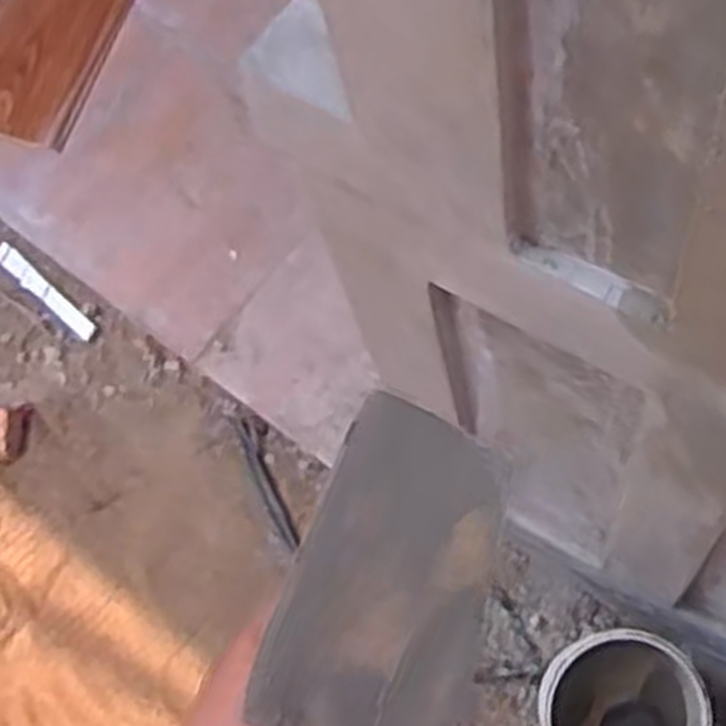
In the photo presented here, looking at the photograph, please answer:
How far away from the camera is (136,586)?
1.412 meters

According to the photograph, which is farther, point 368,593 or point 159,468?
point 159,468

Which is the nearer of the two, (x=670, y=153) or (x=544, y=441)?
(x=670, y=153)

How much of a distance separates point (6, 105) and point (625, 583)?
1.113 metres

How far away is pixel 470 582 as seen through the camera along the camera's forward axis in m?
0.465

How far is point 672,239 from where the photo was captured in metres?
0.555

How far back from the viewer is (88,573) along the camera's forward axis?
142.6 cm

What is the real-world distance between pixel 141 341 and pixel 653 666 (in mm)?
796

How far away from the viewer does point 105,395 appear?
151.3cm

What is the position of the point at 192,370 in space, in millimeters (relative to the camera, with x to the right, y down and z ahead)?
(-222, 11, 1480)

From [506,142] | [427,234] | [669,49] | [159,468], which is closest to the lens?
[669,49]

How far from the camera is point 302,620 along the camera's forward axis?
430mm

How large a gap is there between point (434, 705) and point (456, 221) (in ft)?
1.053

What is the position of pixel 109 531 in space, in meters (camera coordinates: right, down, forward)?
(-0.325, 0.221, 1.449)

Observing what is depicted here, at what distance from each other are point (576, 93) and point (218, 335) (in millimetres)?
1032

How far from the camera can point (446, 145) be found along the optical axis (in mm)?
589

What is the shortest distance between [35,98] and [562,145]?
4.162ft

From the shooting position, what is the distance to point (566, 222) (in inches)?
23.63

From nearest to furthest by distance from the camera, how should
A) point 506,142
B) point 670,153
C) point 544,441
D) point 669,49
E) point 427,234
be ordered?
point 669,49 < point 670,153 < point 506,142 < point 427,234 < point 544,441

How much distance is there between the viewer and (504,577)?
1.346 meters

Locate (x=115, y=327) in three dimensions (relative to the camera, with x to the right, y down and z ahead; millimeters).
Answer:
(-332, -47, 1526)

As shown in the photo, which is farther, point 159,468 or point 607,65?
point 159,468
